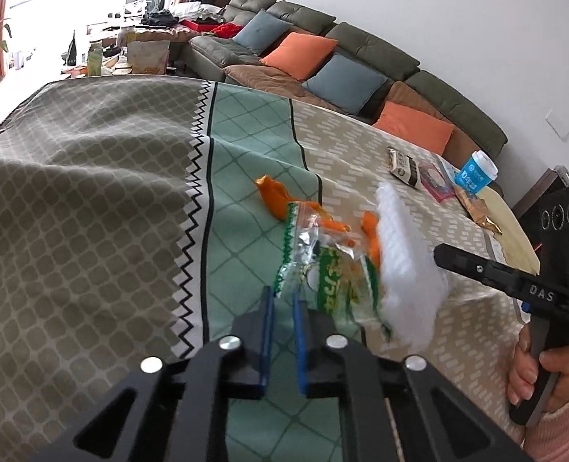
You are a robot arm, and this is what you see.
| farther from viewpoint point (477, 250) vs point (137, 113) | Point (477, 250) |
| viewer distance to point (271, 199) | 16.6 centimetres |
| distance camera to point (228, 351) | 7.0 centimetres |
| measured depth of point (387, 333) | 13.6 centimetres |
